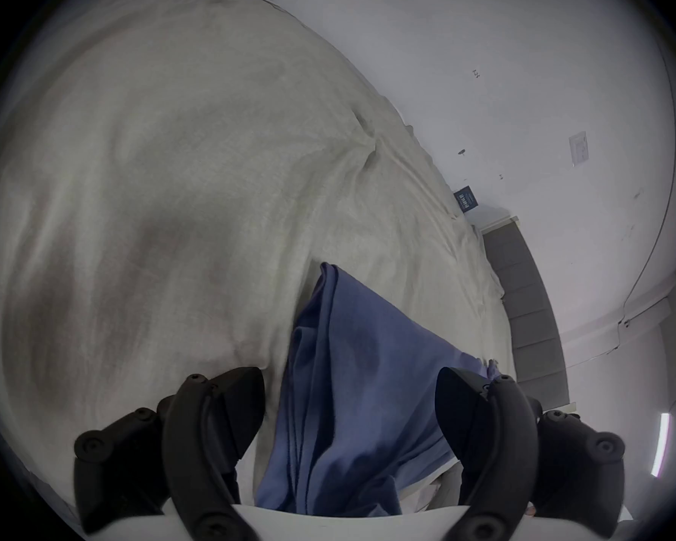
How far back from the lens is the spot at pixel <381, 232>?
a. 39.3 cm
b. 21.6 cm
b
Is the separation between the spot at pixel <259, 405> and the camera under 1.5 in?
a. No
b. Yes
a
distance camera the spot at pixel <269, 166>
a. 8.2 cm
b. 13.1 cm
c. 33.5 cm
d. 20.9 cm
b
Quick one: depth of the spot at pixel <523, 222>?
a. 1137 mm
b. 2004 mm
a
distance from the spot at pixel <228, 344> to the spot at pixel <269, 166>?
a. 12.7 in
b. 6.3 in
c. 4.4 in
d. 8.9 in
c
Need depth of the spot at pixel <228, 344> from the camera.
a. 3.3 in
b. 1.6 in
a
